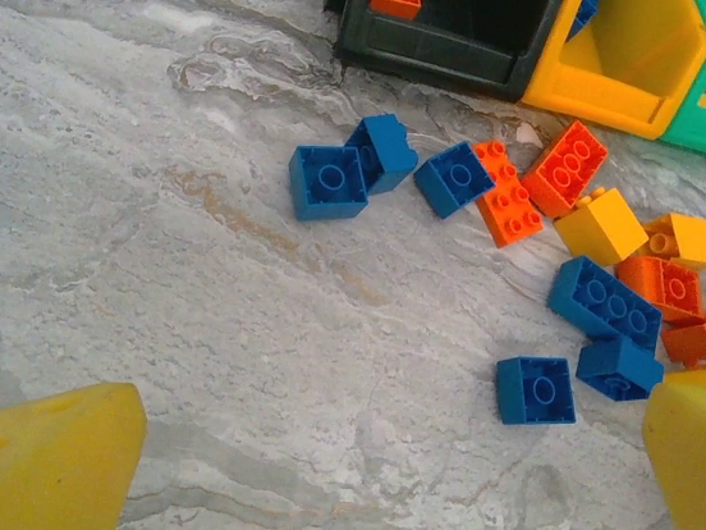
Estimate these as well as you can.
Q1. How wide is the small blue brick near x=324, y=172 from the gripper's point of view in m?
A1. About 0.036m.

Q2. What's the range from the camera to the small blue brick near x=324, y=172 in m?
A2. About 0.245m.

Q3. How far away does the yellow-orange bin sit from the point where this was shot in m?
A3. About 0.348m.

